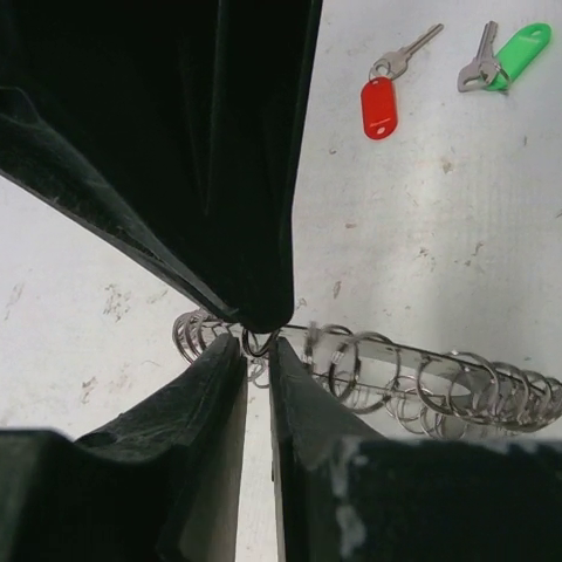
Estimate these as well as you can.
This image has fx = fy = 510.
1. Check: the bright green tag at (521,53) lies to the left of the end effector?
Nope
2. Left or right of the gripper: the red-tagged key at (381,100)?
Right
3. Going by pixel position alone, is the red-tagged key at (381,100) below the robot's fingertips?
Nope
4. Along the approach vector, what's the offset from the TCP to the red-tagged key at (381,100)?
22.6 centimeters
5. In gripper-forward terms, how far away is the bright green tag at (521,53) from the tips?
21.0 centimeters
